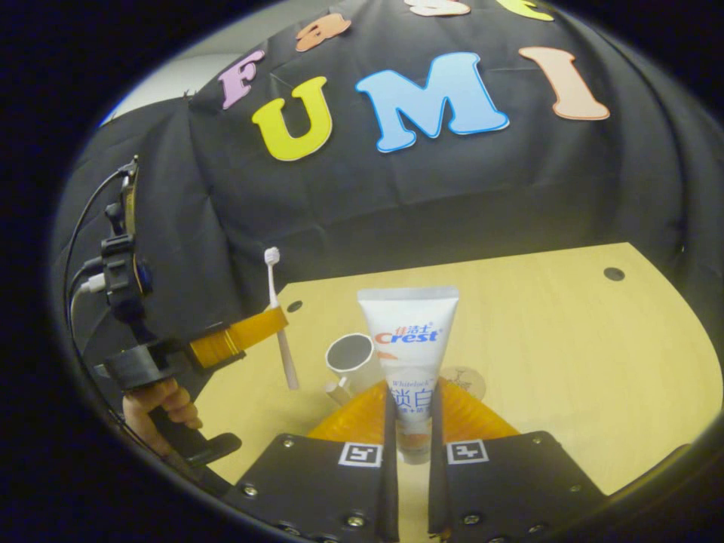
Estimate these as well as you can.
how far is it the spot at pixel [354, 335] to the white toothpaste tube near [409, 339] approx 264 mm
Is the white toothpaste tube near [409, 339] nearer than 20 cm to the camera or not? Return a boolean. True
